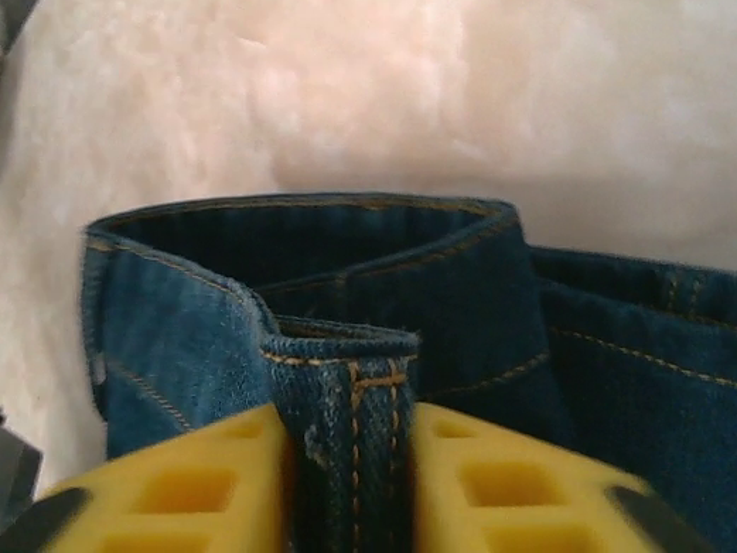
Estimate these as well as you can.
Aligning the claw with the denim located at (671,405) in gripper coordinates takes 3.6 in to the right and 1.7 in down.
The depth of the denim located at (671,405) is 6.2 in.
